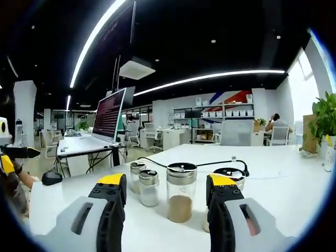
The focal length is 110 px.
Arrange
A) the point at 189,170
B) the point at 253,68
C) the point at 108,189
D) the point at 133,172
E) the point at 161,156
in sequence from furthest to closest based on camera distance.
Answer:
the point at 253,68
the point at 161,156
the point at 133,172
the point at 189,170
the point at 108,189

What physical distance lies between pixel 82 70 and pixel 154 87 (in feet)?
9.274

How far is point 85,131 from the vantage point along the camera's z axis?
7.166 ft

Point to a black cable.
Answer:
(200,165)

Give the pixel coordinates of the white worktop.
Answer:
[294, 178]

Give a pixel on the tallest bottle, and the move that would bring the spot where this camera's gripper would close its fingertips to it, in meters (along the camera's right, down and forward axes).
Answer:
(180, 193), offset (0.012, 0.060, 0.033)

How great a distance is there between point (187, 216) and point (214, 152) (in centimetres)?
63.7

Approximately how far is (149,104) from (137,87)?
137.0cm

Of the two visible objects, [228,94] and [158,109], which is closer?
[228,94]

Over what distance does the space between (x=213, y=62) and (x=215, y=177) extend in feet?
11.975

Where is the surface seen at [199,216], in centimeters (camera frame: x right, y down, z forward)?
(7.0, 19.6, 17.2)

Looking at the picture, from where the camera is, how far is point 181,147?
954 millimetres

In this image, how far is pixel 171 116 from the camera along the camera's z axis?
5.572 meters

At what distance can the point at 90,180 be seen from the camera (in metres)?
0.294

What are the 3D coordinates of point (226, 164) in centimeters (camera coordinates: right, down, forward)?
(29.4, 19.0, 47.0)

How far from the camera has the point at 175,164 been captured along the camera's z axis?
19.7cm

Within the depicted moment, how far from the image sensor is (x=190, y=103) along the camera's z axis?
5.369m

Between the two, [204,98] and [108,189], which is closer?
[108,189]

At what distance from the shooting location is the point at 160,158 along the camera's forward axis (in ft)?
2.116

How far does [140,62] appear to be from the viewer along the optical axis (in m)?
2.496
